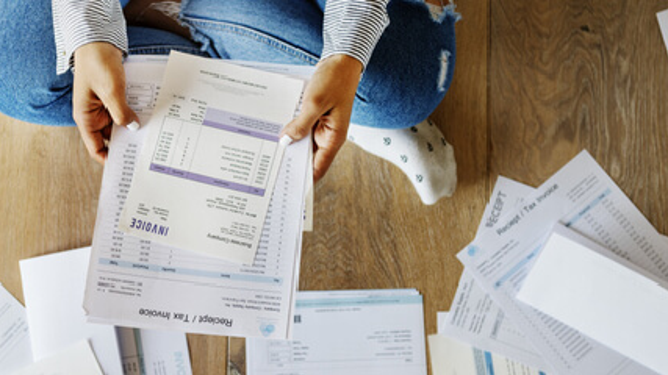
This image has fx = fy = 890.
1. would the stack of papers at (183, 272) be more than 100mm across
yes
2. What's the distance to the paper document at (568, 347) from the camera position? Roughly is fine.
1081mm
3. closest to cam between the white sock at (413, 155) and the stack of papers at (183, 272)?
the stack of papers
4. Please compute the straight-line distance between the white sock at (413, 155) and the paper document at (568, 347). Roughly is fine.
303mm
